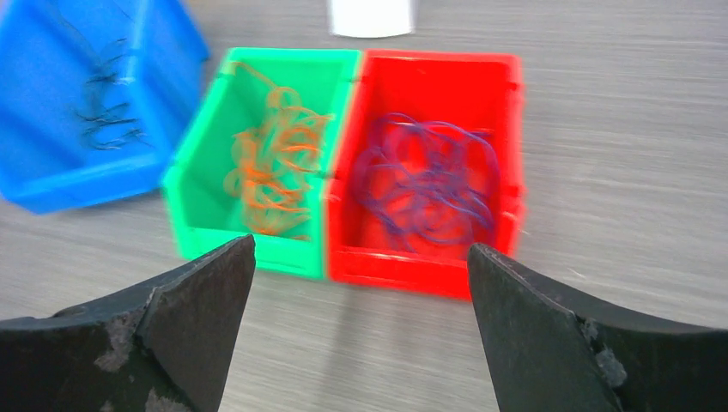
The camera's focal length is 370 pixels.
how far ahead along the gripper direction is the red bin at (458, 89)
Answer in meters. 0.188 meters forward.
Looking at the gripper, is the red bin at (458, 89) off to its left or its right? Looks like right.
